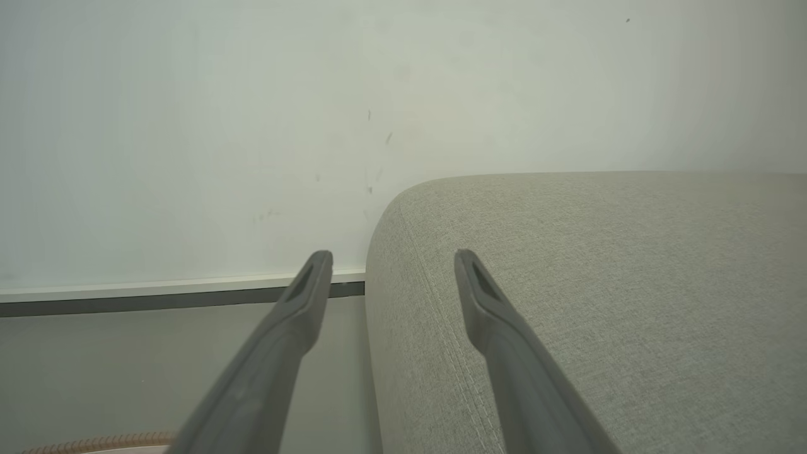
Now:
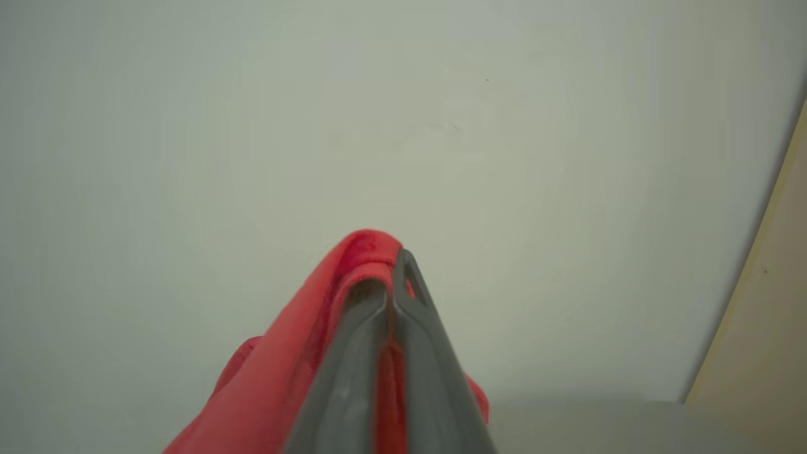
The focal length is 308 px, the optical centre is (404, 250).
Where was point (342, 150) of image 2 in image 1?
out of view
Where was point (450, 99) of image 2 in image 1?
out of view
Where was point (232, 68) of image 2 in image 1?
out of view
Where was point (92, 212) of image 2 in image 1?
out of view
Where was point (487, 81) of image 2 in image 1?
out of view
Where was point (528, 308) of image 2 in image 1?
[677, 57]
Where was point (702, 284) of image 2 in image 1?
out of view
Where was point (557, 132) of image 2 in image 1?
out of view
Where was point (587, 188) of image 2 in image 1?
out of view
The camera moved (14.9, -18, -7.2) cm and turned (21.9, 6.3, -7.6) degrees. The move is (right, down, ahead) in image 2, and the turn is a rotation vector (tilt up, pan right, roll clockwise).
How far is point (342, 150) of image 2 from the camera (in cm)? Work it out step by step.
In image 1: out of view, so can't triangulate
Estimated depth ≈ 53.3 cm
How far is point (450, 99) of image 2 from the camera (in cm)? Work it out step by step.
In image 1: out of view, so can't triangulate
Estimated depth ≈ 49.0 cm
